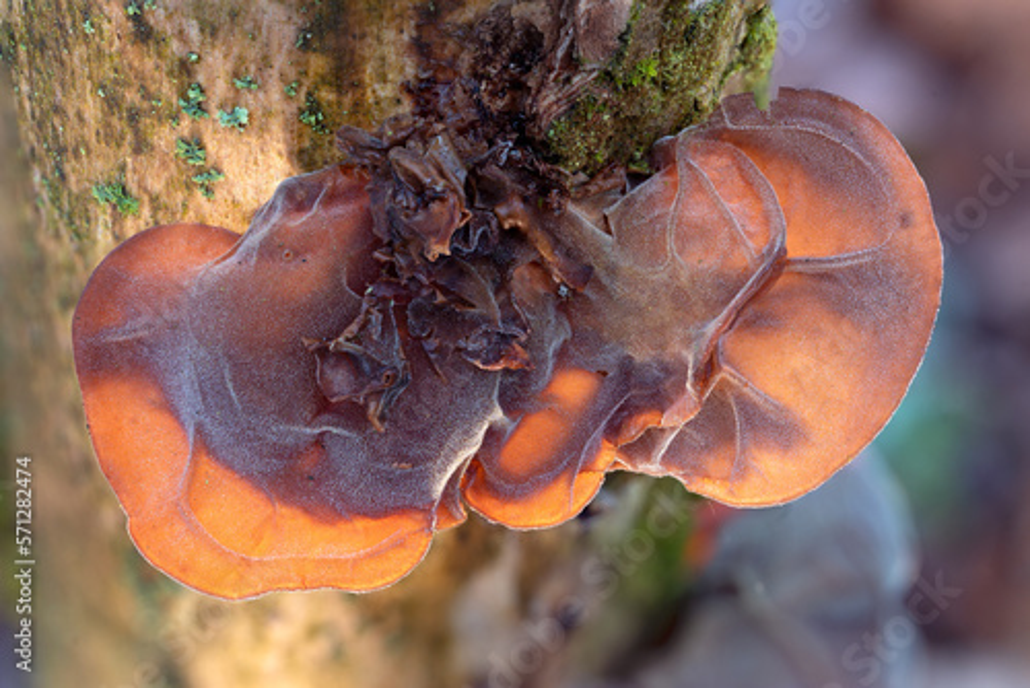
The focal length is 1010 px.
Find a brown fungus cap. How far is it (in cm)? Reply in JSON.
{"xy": [505, 345], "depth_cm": 10.7}
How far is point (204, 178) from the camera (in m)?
0.12
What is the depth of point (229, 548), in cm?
11.2
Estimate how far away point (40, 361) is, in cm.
14.5
